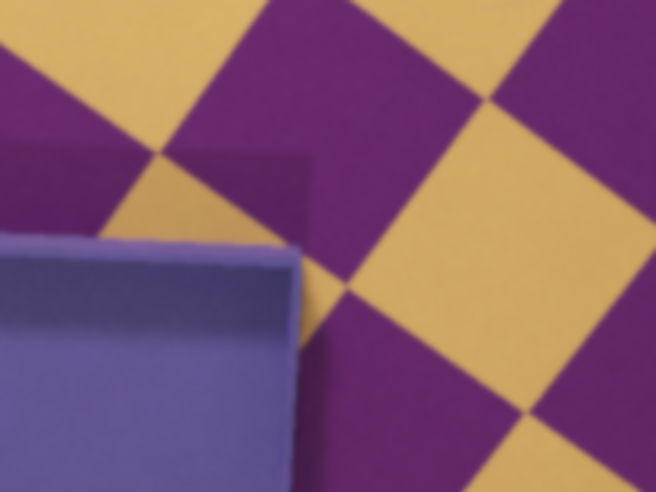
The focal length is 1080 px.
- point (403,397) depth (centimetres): 27
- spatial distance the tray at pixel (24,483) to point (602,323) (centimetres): 15
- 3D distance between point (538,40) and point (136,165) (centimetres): 10
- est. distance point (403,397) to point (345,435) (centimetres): 2
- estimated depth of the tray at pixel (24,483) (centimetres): 27
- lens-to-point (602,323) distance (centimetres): 27
